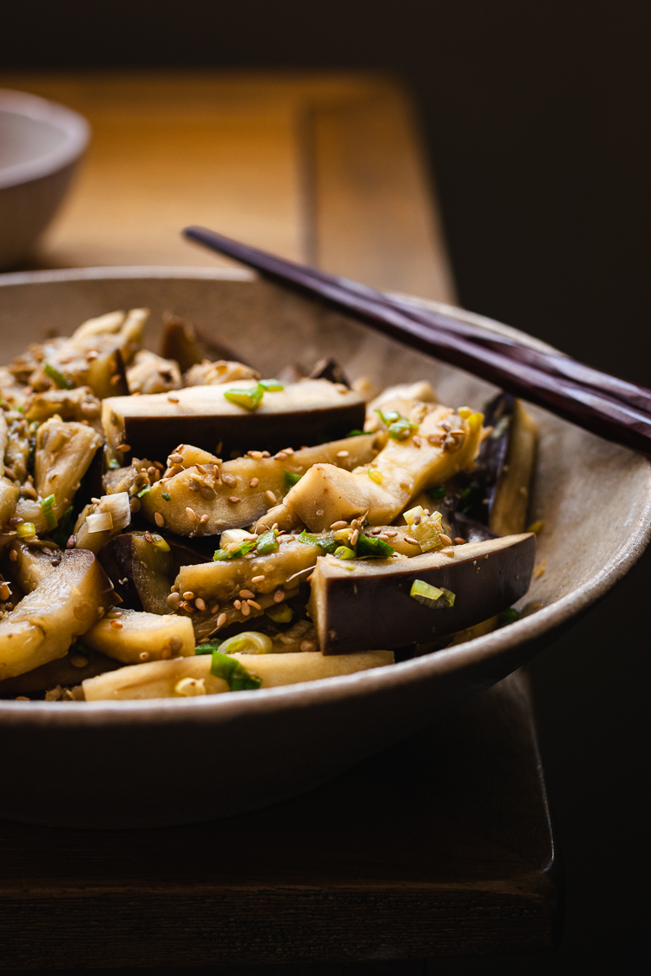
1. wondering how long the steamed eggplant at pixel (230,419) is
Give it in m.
0.070 m
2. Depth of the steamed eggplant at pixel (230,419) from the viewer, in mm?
350 mm
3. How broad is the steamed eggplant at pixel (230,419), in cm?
1.9 cm
